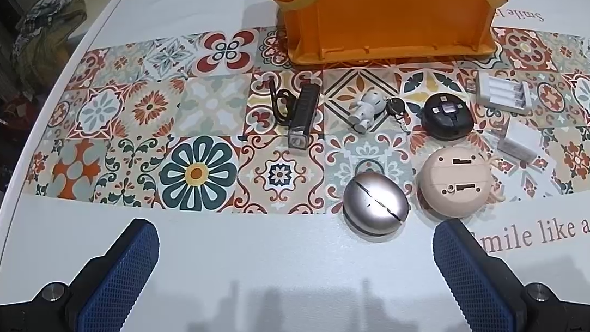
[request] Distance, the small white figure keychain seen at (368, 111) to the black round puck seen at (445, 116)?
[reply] 0.085 m
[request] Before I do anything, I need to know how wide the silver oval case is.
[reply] 0.063 m
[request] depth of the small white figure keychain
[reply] 0.354 m
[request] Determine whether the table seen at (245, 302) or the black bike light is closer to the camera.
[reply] the table
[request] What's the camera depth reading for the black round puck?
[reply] 0.334 m
